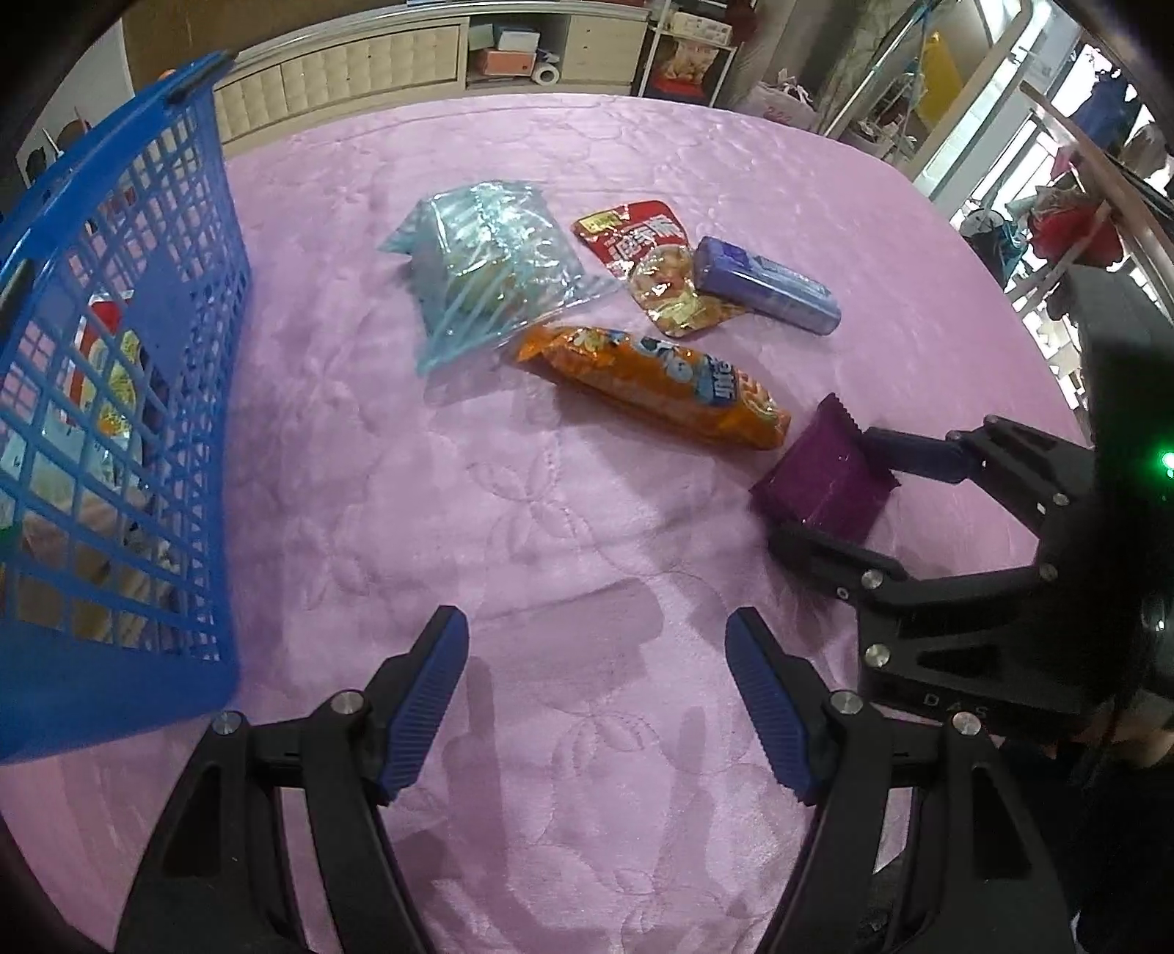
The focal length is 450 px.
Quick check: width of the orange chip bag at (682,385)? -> I'd estimate 2.7 centimetres.
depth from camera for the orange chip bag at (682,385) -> Approximately 16.0 centimetres.
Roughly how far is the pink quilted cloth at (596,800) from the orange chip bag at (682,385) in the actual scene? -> About 14.6 centimetres.
